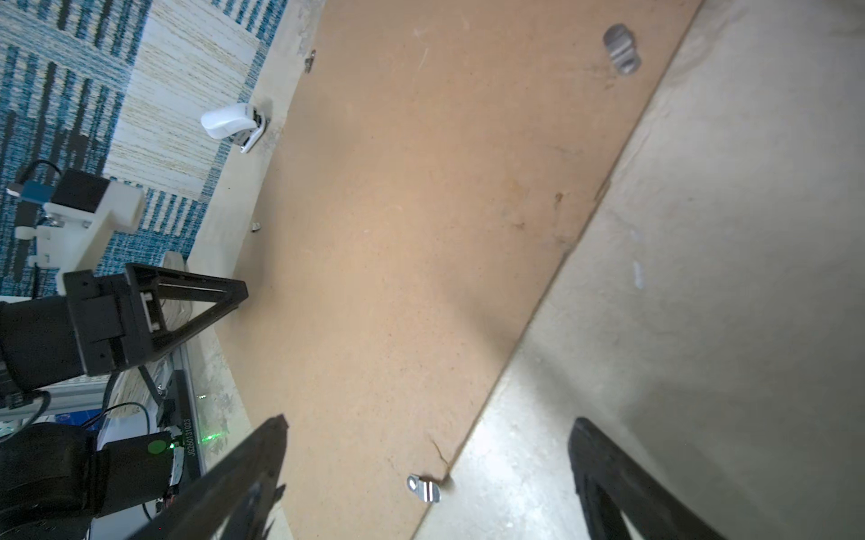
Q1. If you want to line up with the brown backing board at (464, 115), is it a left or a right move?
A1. right

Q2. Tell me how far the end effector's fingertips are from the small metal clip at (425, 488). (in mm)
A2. 75 millimeters

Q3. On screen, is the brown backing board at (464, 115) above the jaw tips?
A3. yes

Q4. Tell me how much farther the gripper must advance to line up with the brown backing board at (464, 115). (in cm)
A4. 12.4 centimeters

